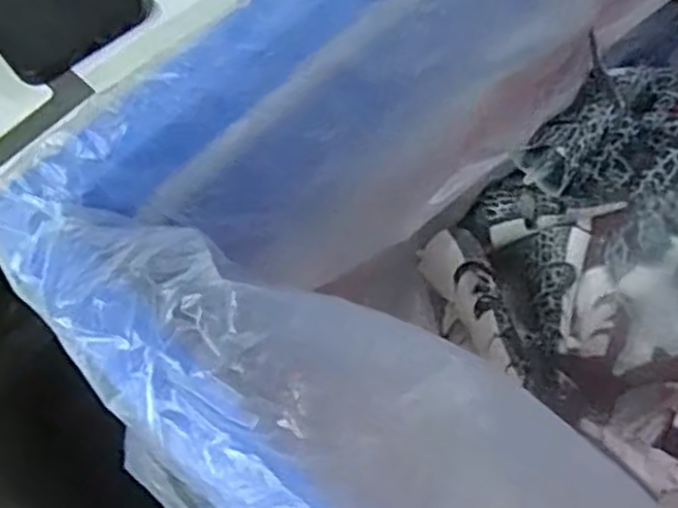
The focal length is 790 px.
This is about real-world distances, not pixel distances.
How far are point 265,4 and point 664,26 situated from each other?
0.556 metres

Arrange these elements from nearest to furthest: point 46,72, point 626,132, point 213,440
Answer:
point 213,440 < point 46,72 < point 626,132

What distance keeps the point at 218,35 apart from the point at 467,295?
31.8cm

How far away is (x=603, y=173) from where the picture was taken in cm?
65.4

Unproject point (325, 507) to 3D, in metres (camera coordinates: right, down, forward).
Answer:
(-0.004, 0.067, 0.216)

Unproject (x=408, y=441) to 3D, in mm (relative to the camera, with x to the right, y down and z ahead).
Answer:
(20, 55, 237)

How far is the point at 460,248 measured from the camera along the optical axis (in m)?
0.561

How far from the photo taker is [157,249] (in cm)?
25.5

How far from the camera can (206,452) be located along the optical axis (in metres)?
0.228

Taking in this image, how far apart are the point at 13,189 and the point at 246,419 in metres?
0.115

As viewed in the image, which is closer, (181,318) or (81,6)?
(181,318)

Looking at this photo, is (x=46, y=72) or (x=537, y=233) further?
(x=537, y=233)

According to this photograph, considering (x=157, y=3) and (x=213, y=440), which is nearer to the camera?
(x=213, y=440)

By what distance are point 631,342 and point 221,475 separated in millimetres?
507

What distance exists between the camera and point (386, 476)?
0.749 feet

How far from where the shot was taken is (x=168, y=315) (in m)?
0.244

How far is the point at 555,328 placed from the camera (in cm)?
60.7

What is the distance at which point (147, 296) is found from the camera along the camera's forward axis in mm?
244

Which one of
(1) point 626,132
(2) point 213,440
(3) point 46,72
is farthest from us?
(1) point 626,132

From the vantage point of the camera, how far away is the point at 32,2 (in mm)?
415

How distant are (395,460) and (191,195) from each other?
0.133 m

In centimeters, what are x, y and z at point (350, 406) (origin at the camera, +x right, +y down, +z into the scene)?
(0.3, 4.5, 23.9)

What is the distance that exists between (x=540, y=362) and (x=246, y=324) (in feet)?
1.329
